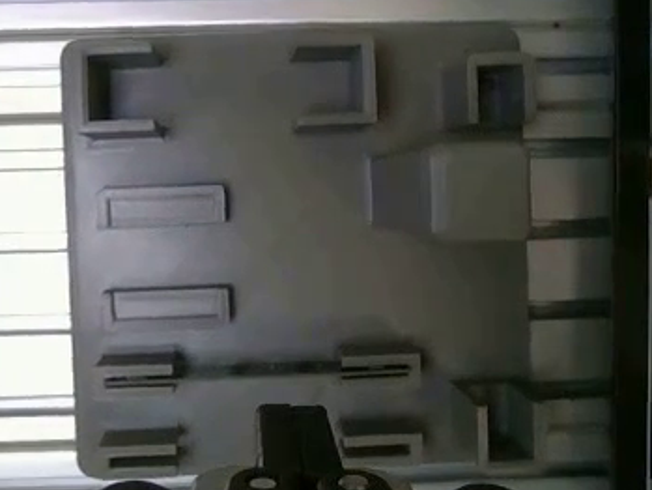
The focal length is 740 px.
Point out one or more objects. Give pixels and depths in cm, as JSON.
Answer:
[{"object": "fixture plate", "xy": [273, 247], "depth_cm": 34.5}, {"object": "ram", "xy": [247, 367], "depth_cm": 34.7}]

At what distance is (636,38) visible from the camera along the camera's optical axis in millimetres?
350

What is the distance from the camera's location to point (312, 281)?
1.143 feet

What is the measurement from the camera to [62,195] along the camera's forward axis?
0.338 m

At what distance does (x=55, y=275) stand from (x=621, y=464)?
283mm

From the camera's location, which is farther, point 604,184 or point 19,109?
point 604,184

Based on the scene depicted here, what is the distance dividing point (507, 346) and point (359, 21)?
171mm

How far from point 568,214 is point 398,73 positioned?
0.355ft

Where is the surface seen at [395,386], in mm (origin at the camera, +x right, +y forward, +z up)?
(30, 338, -62)

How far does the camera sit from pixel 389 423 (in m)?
0.354

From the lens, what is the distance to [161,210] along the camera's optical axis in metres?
0.332

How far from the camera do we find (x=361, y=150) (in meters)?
0.348

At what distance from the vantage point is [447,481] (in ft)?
1.228

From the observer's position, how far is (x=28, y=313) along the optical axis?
0.341 meters

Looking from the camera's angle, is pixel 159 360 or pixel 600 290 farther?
pixel 600 290

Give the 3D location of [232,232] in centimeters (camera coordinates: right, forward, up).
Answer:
(-4.4, 34.1, 0.6)

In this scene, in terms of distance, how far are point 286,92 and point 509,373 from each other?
0.559 ft

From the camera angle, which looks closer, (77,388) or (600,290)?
(77,388)
